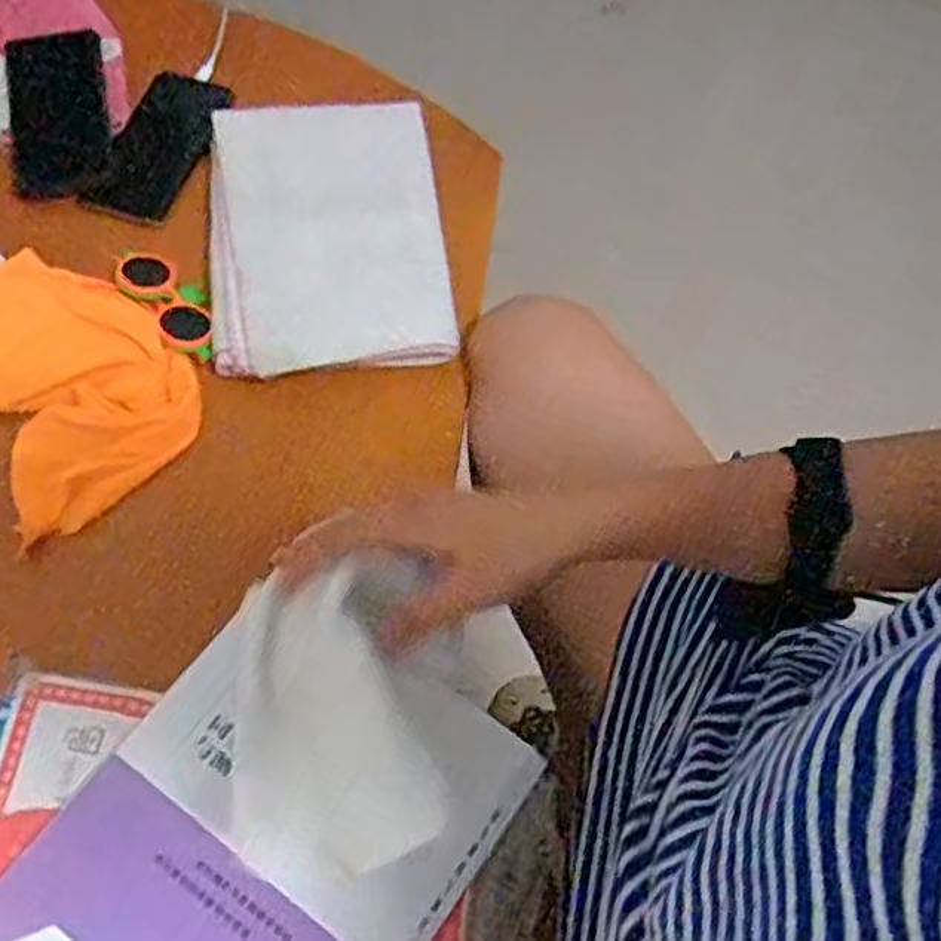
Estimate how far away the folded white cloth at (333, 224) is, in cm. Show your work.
Edges: (333, 104), (333, 366)
True size parallel to the image plane ≈ 20.3 cm
Apparent size = 366 − 104 = 262 px
Focal length ≈ 930 px
Depth = focal length × true size ÷ apparent size = 930 × 20.3 ÷ 262 = 72.1 cm
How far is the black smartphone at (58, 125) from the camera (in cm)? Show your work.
Edges: (50, 34), (65, 197)
True size parallel to the image plane ≈ 13.5 cm
Apparent size = √((65 − 50)² + (197 − 34)²) = 164 px
Depth = focal length × true size ÷ apparent size = 930 × 13.5 ÷ 164 = 76.6 cm
